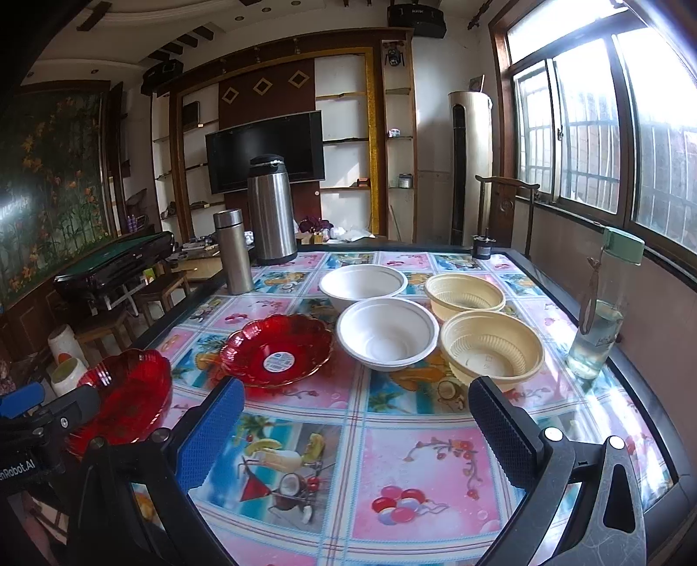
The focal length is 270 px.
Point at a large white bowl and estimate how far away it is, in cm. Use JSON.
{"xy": [388, 333], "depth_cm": 39.1}
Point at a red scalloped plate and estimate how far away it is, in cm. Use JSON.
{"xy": [279, 350], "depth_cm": 38.3}
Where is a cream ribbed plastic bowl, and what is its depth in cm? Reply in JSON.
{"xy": [453, 293], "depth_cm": 49.6}
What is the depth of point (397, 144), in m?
2.145
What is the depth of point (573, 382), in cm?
27.2
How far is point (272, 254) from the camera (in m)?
0.728
